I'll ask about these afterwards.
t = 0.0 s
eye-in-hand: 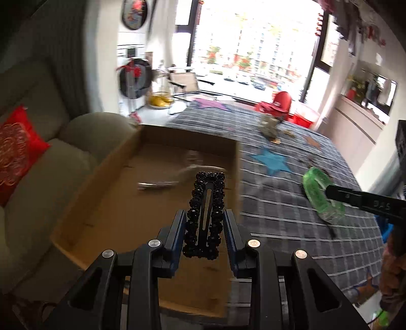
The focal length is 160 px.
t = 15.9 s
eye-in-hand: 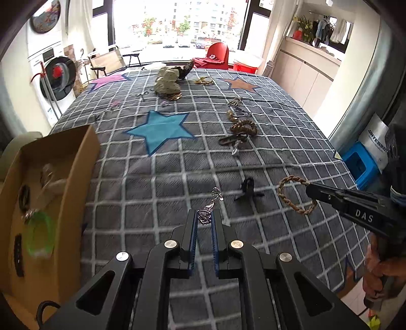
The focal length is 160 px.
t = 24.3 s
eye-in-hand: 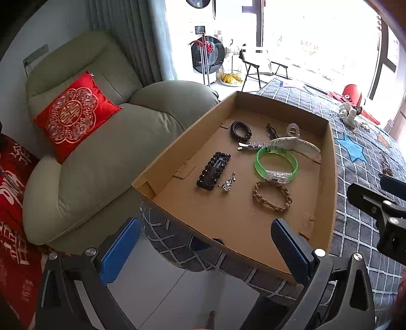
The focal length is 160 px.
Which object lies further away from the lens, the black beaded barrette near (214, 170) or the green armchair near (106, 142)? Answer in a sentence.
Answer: Comparing the green armchair near (106, 142) and the black beaded barrette near (214, 170), the more distant object is the green armchair.
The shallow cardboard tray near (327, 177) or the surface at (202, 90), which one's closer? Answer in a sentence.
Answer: Between the surface at (202, 90) and the shallow cardboard tray near (327, 177), the lens is nearest to the shallow cardboard tray near (327, 177).
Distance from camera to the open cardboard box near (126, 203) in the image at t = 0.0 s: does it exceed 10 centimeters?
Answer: yes
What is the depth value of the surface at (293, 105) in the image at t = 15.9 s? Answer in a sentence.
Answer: The range from the camera to the surface at (293, 105) in the image at t = 15.9 s is 43.1 centimeters.
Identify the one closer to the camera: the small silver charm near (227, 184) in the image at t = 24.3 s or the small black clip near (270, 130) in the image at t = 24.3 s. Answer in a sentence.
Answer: For the small silver charm near (227, 184) in the image at t = 24.3 s versus the small black clip near (270, 130) in the image at t = 24.3 s, closer to the camera is the small silver charm.
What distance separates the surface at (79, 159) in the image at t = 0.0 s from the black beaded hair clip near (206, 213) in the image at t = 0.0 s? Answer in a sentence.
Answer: The real-world distance between the surface at (79, 159) in the image at t = 0.0 s and the black beaded hair clip near (206, 213) in the image at t = 0.0 s is approximately 53.1 centimeters.
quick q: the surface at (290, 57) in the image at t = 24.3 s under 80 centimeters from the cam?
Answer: no
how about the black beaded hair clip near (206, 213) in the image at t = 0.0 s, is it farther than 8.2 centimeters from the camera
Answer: yes
